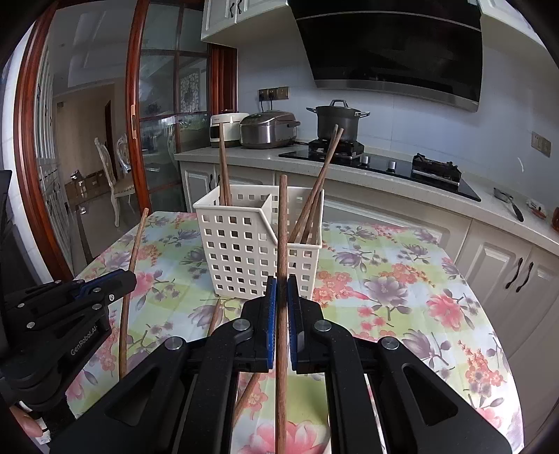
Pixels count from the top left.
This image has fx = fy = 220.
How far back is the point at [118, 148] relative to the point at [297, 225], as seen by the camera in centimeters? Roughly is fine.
Around 208 cm.
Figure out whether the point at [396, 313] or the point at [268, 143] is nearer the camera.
The point at [396, 313].
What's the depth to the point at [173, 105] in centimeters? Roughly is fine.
Around 119 cm.
